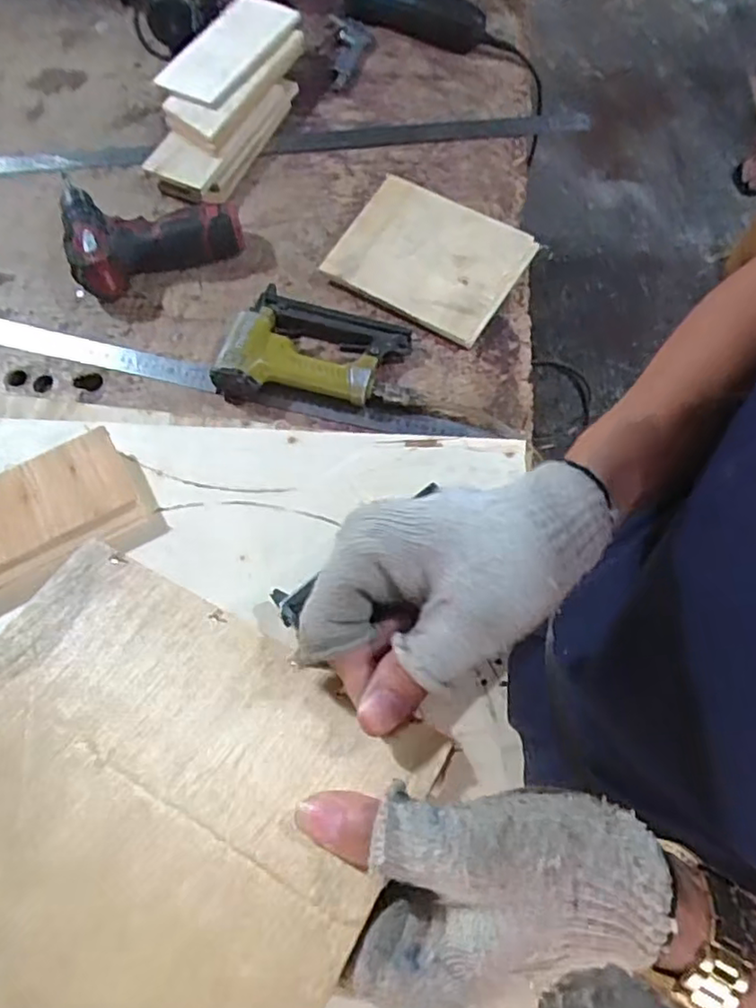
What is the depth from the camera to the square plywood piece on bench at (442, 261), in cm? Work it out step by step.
Edge pixels: (353, 220), (506, 297)
Physical span across the view ≈ 20.8 cm
Apparent span = √((506 − 353)² + (297 − 220)²) = 171 px
Focal length ≈ 640 px
Distance = focal length × physical span / apparent span = 640 × 20.8 / 171 = 77.8 cm
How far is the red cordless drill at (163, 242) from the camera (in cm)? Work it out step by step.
Edge pixels: (60, 220), (244, 246)
Physical span across the view ≈ 23.1 cm
Apparent span = √((244 − 60)² + (246 − 220)²) = 186 px
Distance = focal length × physical span / apparent span = 640 × 23.1 / 186 = 79.5 cm
